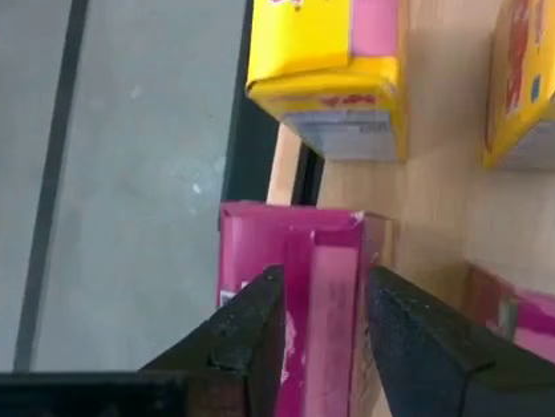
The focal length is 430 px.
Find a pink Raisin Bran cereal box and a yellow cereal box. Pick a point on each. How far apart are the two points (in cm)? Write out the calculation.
Pink Raisin Bran cereal box: at (324, 243), depth: about 11.3 cm
Yellow cereal box: at (324, 83), depth: about 11.7 cm
Difference across the image: about 4.3 cm
Depth difference = 11.7 - 11.3 = 0.4 cm
Total distance = sqrt(difference across the image^2 + depth difference^2) = sqrt(4.3^2 + 0.4^2) = 4.3 cm
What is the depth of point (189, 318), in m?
1.255
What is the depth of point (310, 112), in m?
0.139
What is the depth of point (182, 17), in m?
1.303
